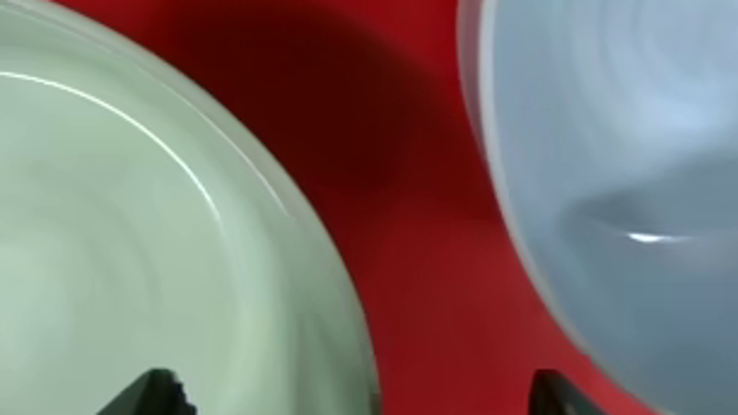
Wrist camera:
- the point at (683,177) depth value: 149 millimeters.
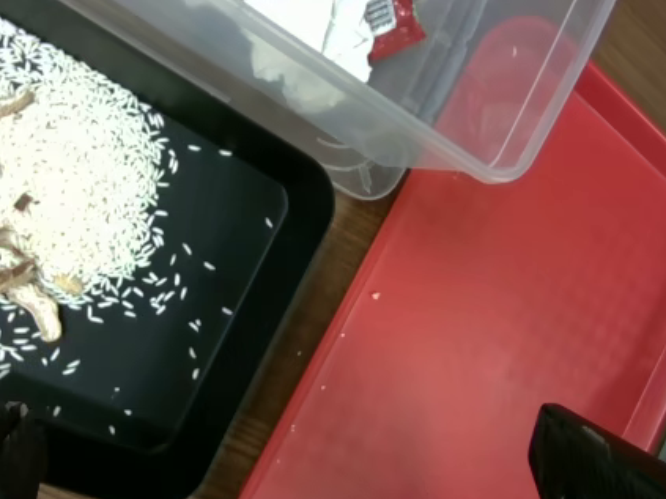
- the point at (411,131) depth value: 202 millimeters.
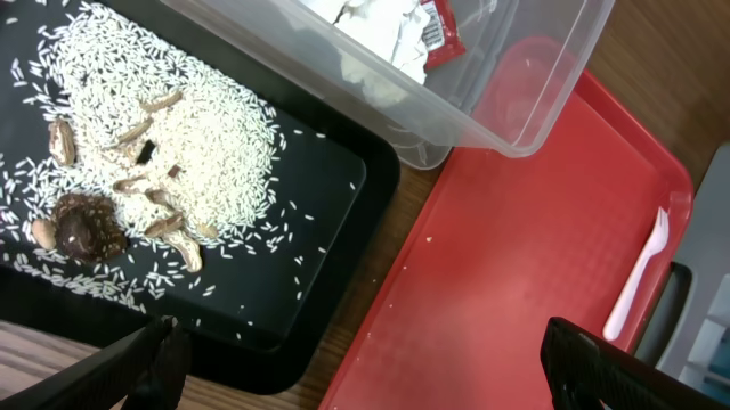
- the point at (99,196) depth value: 227 millimeters.
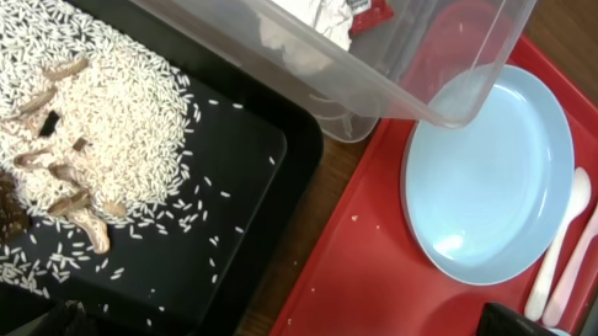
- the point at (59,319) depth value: 80 millimeters.
